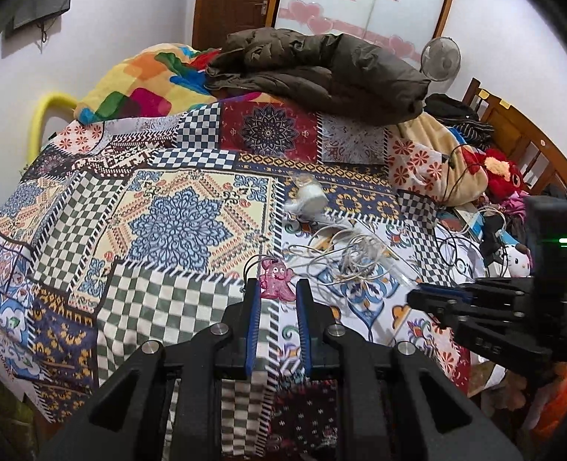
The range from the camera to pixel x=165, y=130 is 0.439 meters.
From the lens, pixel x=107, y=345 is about 0.159 meters away.
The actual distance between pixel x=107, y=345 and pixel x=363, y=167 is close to 0.524 meters.
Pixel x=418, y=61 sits 1.460 meters from the camera.
